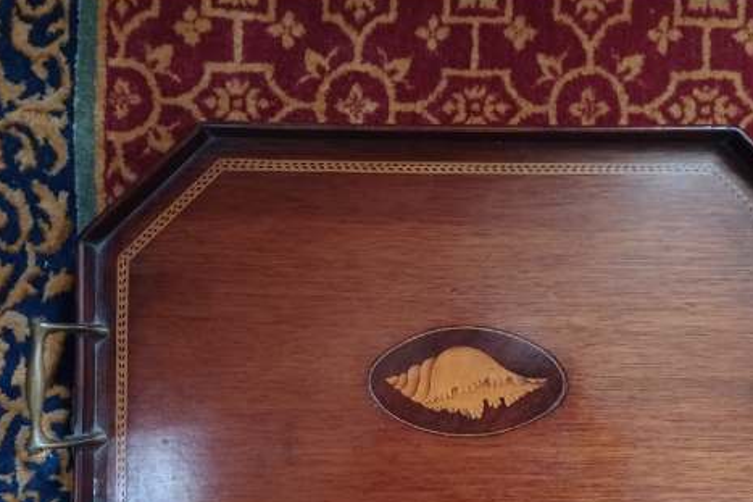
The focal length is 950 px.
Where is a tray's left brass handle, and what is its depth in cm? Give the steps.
Location: (41, 384)
Endpoints: (50, 449), (55, 323)
Apparent size = √((55 - 50)² + (449 - 323)²) = 126 px
True size ≈ 8.5 cm
Distance from the camera = focal length × true size / apparent size = 950 × 8.5 / 126 = 64.1 cm
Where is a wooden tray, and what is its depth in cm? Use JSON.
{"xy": [461, 384], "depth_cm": 68.4}
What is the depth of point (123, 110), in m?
0.744
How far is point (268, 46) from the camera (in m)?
0.745
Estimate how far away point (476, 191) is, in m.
0.682
